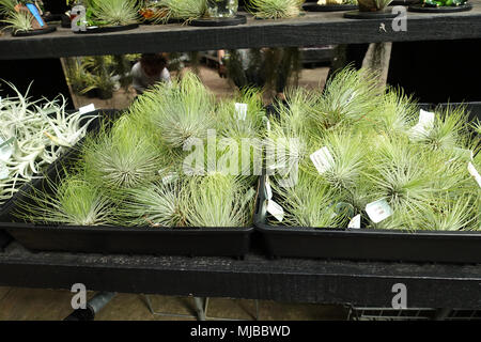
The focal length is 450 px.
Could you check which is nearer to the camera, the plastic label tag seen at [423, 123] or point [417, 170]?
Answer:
Point [417, 170]
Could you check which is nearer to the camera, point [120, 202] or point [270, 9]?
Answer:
Point [120, 202]
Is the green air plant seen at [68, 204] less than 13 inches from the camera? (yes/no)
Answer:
No
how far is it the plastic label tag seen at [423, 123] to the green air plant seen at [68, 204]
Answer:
23.9 inches
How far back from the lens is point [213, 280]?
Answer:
26.2 inches
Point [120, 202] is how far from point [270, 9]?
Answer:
17.2 inches
